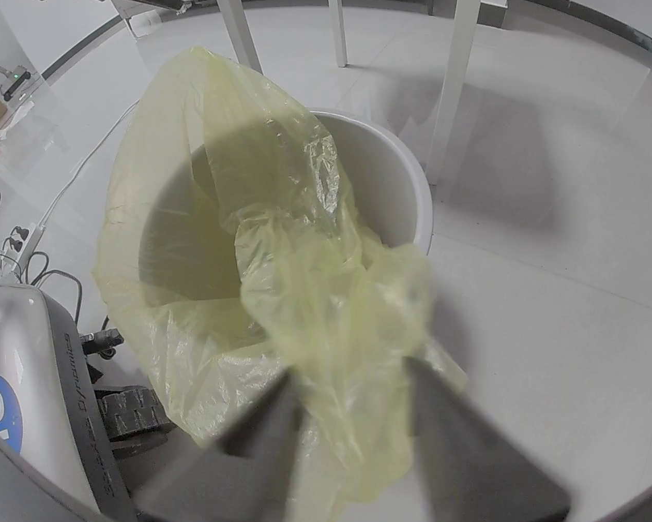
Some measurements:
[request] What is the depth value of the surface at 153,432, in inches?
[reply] Around 12.1in.
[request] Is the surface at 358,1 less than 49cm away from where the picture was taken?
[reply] No.
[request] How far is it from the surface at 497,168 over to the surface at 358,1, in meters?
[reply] Around 1.198m.
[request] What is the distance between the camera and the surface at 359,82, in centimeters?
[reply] Around 61.7cm.
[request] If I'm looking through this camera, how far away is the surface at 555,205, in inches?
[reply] Around 15.2in.
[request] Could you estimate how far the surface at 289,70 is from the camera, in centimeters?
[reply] Around 69.8cm.
